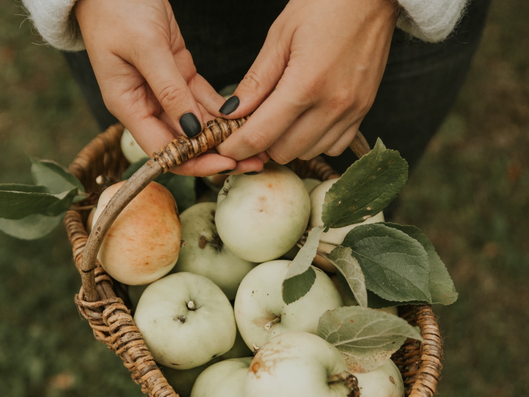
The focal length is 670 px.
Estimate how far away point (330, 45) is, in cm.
41.2
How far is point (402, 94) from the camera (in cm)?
60.4
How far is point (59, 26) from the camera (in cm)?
46.5
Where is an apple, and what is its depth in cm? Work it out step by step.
Pixel: (273, 308)
Edge pixels: (235, 311), (338, 293)
Span in pixels = √((338 - 235)² + (311 - 293)²) = 105 px
Real span ≈ 7.3 cm
Depth = focal length · real span / span in pixels = 670 · 7.3 / 105 = 46.6 cm
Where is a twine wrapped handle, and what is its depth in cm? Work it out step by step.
Pixel: (157, 169)
Edge pixels: (83, 253), (358, 132)
Span in pixels = √((358 - 83)² + (253 - 132)²) = 300 px
Real span ≈ 19.0 cm
Depth = focal length · real span / span in pixels = 670 · 19.0 / 300 = 42.4 cm
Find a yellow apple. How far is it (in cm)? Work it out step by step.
Pixel: (141, 235)
Edge pixels: (129, 284), (154, 182)
Span in pixels = √((154 - 129)² + (284 - 182)²) = 105 px
Real span ≈ 7.5 cm
Depth = focal length · real span / span in pixels = 670 · 7.5 / 105 = 47.9 cm
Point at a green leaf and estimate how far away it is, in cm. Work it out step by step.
Pixel: (365, 335)
Edge pixels: (317, 328), (421, 340)
Span in pixels = √((421 - 317)² + (340 - 328)²) = 105 px
Real span ≈ 6.5 cm
Depth = focal length · real span / span in pixels = 670 · 6.5 / 105 = 41.5 cm
